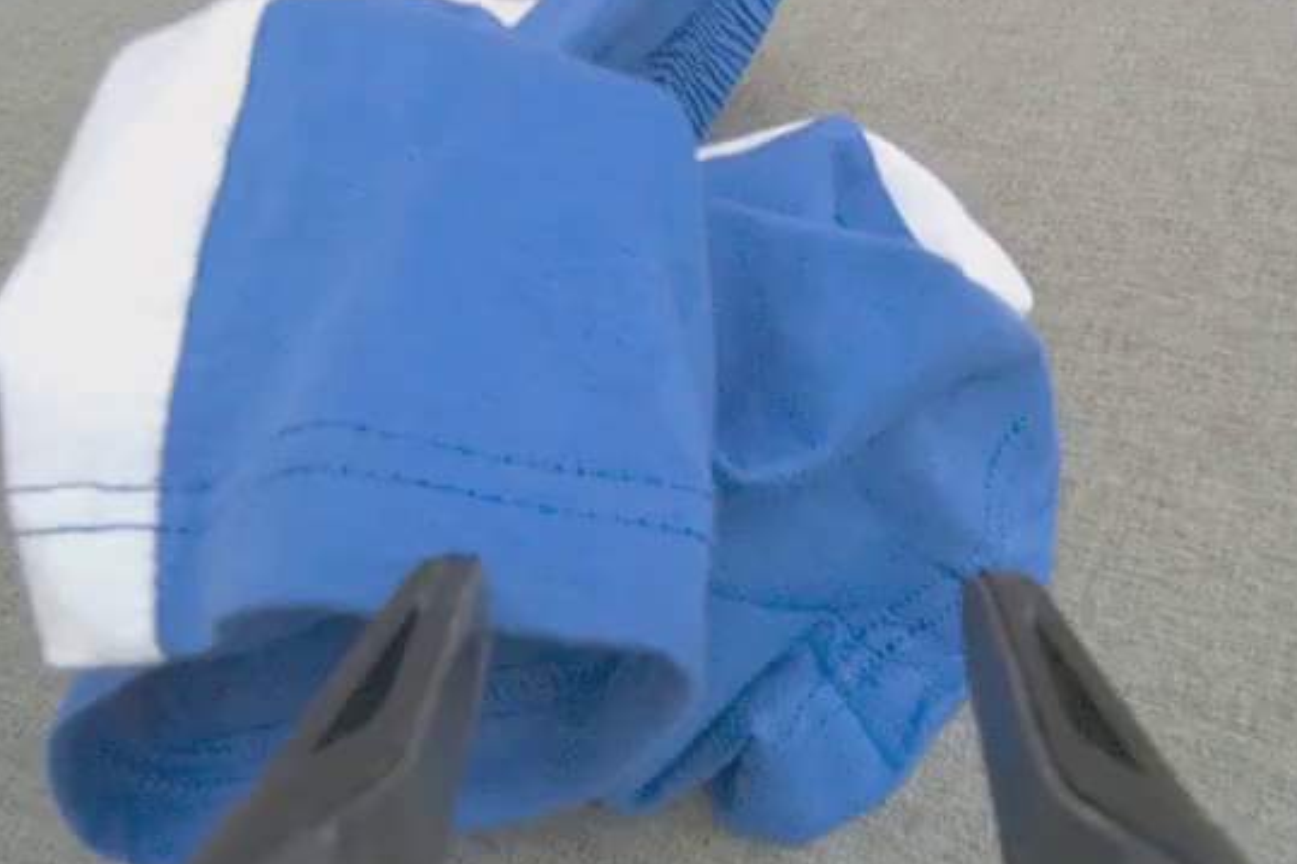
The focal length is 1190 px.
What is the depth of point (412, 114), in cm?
14.7
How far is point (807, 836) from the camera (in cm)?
17.7
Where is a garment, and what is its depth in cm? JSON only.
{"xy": [412, 323], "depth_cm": 13.1}
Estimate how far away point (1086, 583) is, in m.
0.198
